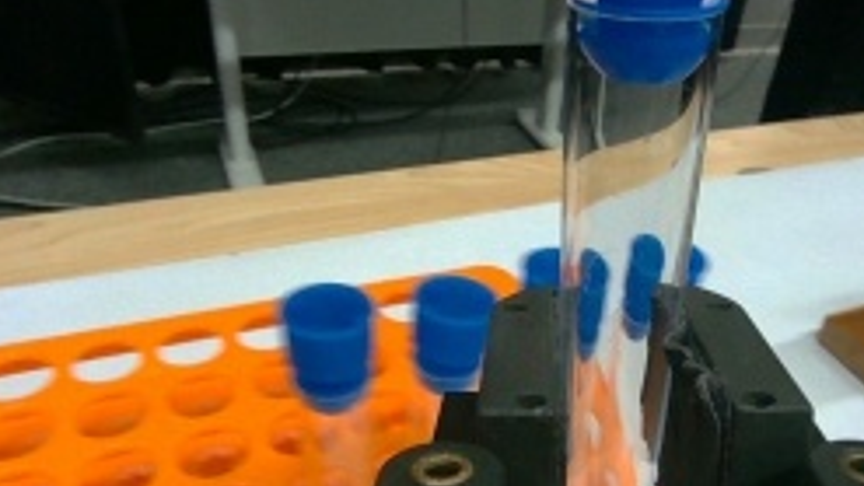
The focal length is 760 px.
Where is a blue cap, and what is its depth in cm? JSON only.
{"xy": [330, 309], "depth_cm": 13.1}
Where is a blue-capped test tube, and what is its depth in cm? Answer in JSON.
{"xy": [645, 15], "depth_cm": 6.6}
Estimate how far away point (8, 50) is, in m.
1.499
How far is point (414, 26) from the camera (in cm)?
171.0
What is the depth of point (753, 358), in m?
0.083
